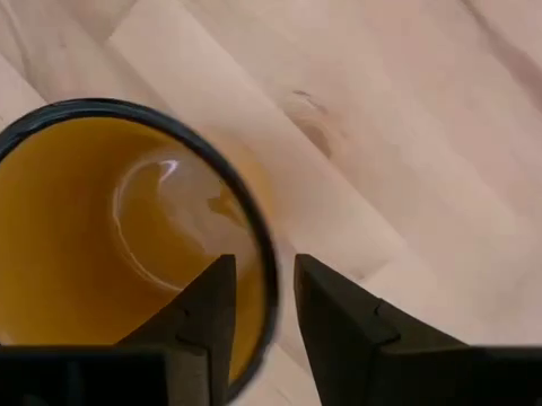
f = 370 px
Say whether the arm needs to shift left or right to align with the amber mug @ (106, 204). left
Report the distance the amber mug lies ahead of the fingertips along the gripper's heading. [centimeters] 7.0 cm
